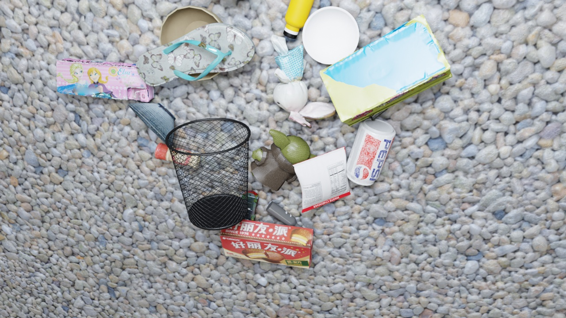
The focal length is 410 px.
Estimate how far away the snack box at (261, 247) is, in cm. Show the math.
Edge pixels: (219, 236), (311, 249)
Physical size ~ 24.5 cm
Apparent size = sqrt((311 - 219)**2 + (249 - 236)**2) = 93 px
Distance = focal length * physical size / apparent size = 410 * 24.5 / 93 = 108.0 cm
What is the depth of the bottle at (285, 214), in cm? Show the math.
Edge pixels: (268, 204), (301, 226)
Physical size ~ 10.3 cm
Apparent size = sqrt((301 - 268)**2 + (226 - 204)**2) = 40 px
Distance = focal length * physical size / apparent size = 410 * 10.3 / 40 = 105.6 cm
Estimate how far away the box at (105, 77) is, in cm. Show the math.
Edge pixels: (56, 78), (153, 87)
Physical size ~ 22.7 cm
Apparent size = sqrt((153 - 56)**2 + (87 - 78)**2) = 97 px
Distance = focal length * physical size / apparent size = 410 * 22.7 / 97 = 95.9 cm
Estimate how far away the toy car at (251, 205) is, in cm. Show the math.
Edge pixels: (253, 191), (250, 220)
Physical size ~ 7.7 cm
Apparent size = sqrt((253 - 250)**2 + (220 - 191)**2) = 29 px
Distance = focal length * physical size / apparent size = 410 * 7.7 / 29 = 108.9 cm
